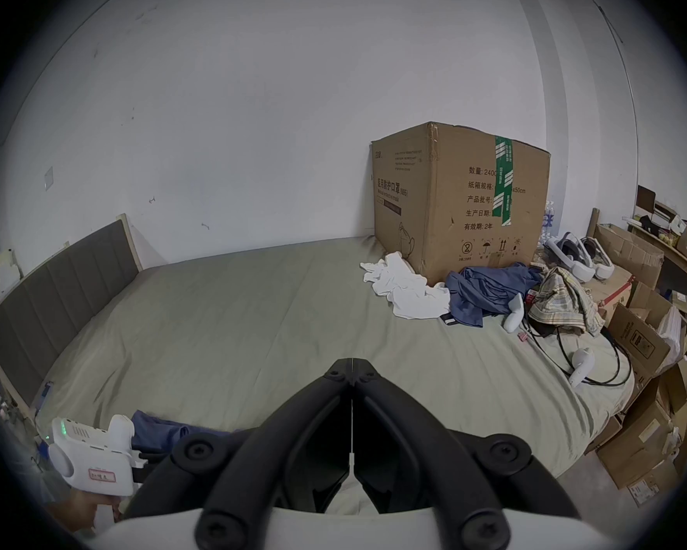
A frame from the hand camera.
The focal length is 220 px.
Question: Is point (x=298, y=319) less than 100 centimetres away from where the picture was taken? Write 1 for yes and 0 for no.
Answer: 1

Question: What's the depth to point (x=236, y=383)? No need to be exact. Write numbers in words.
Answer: forty centimetres

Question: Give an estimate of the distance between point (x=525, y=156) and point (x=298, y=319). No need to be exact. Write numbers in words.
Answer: eighty-seven centimetres

